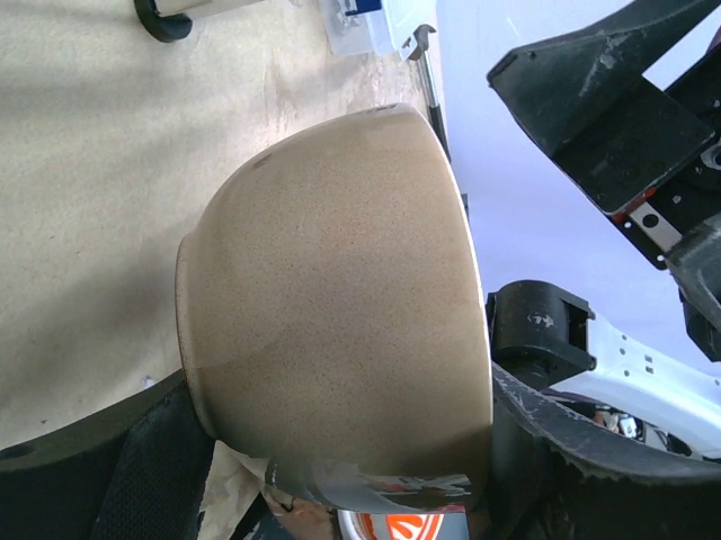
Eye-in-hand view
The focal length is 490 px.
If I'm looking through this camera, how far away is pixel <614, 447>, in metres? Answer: I'd estimate 0.075 m.
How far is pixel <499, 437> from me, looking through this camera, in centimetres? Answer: Somewhere near 10.2 cm.
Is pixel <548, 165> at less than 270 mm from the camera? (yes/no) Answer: No
